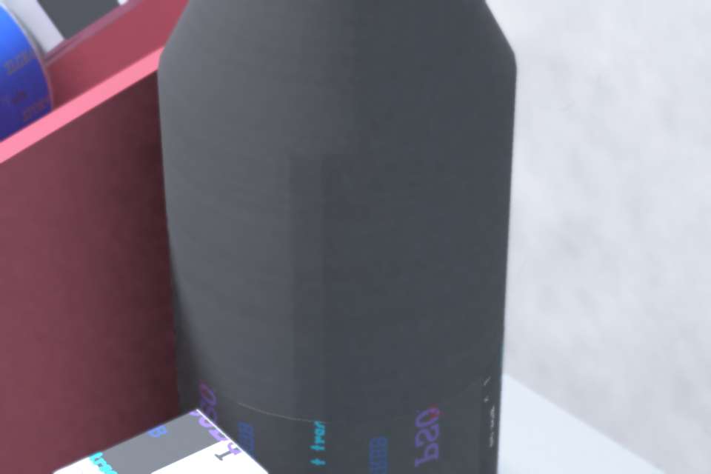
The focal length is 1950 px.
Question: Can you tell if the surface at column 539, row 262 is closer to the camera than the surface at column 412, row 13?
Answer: no

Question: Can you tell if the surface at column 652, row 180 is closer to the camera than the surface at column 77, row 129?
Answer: no

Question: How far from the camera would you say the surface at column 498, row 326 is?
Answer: 503mm

